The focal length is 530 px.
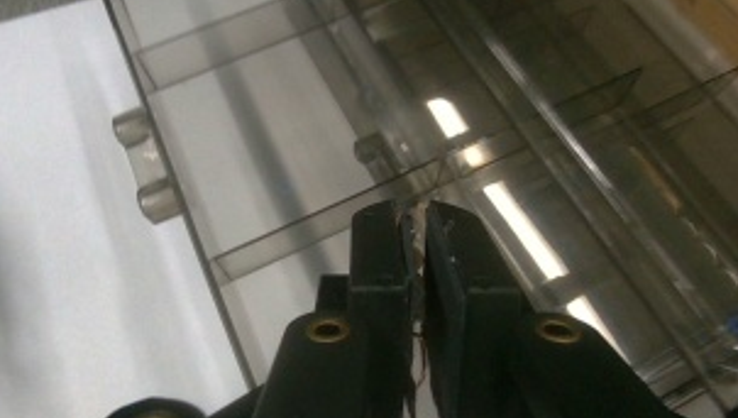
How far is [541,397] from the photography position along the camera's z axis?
0.208 ft

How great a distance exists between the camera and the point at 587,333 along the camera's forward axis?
7.2 centimetres

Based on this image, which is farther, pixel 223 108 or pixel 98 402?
pixel 223 108

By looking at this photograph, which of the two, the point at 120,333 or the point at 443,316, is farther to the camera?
the point at 120,333

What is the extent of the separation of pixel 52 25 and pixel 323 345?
0.270 m

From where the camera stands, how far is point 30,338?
0.197 metres

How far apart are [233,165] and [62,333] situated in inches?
3.77

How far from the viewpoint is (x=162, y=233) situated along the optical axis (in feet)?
0.719

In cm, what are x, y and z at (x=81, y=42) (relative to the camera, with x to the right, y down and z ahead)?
(-14.3, -8.3, 26.1)

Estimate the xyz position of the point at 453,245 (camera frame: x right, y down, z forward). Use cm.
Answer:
(1.4, 0.6, 9.1)

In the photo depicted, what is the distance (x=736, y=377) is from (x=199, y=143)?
21.4 centimetres

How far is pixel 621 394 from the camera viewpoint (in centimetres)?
6.1

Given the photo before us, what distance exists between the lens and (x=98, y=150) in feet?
0.772

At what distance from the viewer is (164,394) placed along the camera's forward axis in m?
0.191

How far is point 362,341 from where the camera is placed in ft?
0.236

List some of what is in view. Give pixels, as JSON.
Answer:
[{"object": "box", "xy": [524, 172]}]

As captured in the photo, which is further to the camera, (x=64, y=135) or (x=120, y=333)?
(x=64, y=135)
